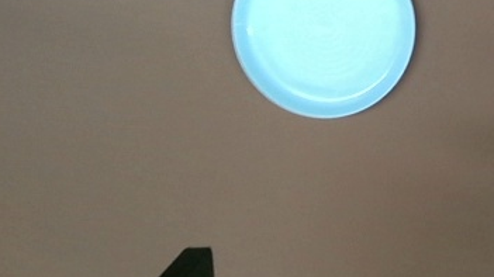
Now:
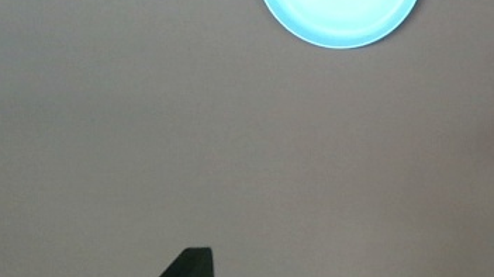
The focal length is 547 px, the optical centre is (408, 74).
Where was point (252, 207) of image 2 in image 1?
hidden
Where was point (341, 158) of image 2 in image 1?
[295, 224]
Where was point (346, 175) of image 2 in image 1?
[298, 242]
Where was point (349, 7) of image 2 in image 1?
[327, 74]
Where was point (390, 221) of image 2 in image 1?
out of view
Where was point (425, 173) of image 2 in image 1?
[380, 253]
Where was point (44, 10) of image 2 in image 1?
out of view
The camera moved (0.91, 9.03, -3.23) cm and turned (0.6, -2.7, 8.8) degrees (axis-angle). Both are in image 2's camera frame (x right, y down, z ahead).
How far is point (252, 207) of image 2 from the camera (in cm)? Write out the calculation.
Same point in image 1: hidden, so can't triangulate
Estimated depth ≈ 66.2 cm
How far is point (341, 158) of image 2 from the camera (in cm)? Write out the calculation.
Same point in image 1: (295, 224)
Lens distortion: small
Without the rotation = (295, 224) rotated by (-0.6, 2.7, -8.8) degrees = (346, 243)
Parallax in y = 243 − 158 = 85 px
Pixels from centre = 243 − 74 = 169 px
Depth = (focal length × move down − pixels from centre × move ahead) ÷ parallax = (547 × 9.03 − 169 × (-3.23)) ÷ 85 = (4939.41 − (-545.87)) ÷ 85 = 5485.28 ÷ 85 = 64.5 cm
